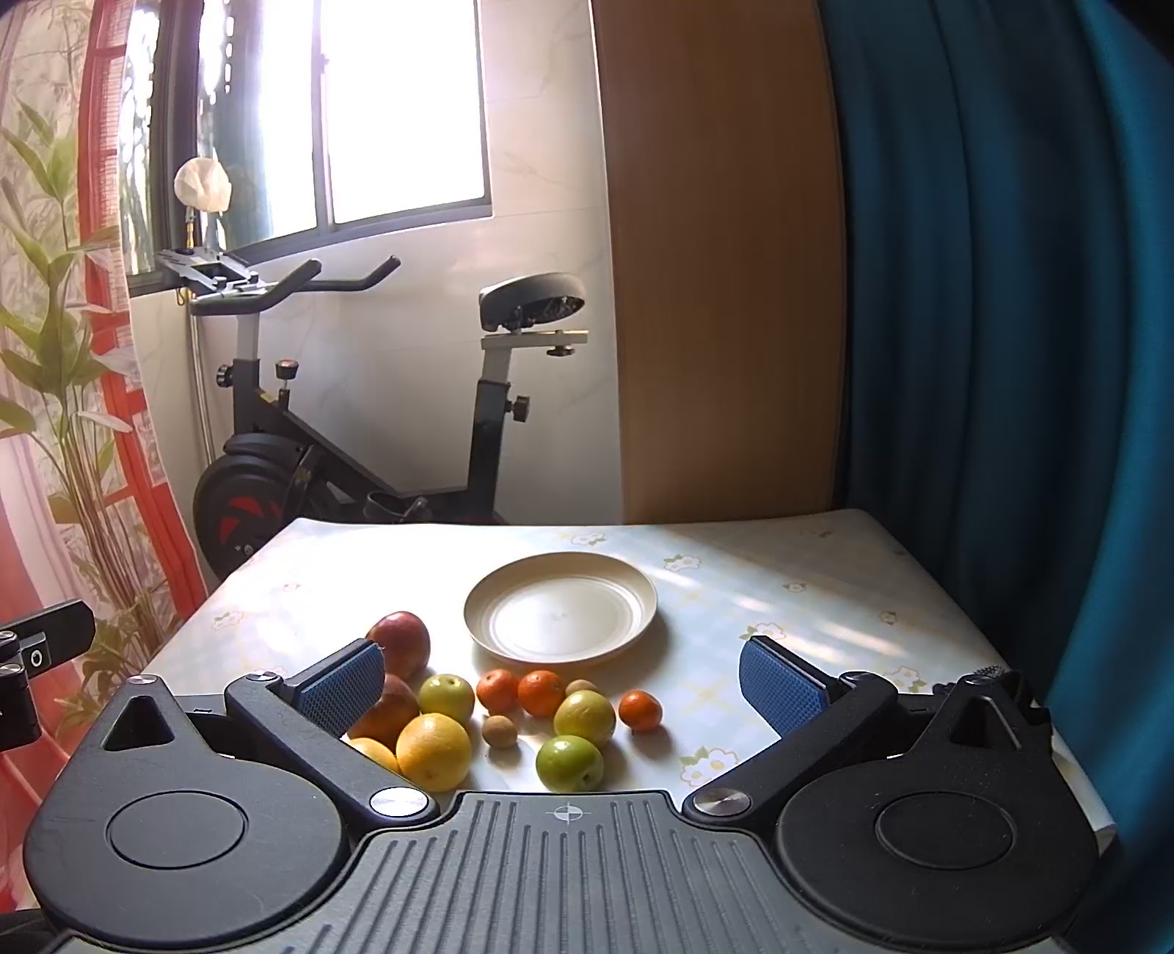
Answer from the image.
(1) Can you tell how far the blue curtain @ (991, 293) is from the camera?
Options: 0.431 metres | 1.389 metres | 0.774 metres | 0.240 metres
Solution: 0.431 metres
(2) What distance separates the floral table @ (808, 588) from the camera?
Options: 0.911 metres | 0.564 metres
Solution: 0.564 metres
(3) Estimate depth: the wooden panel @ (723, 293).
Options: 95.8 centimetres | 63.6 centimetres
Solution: 63.6 centimetres
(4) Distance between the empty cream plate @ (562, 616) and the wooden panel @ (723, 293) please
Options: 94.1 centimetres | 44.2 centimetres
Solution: 44.2 centimetres
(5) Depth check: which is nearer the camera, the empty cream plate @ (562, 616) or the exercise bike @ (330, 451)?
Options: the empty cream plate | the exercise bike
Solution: the empty cream plate
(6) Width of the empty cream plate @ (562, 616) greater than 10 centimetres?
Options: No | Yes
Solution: Yes
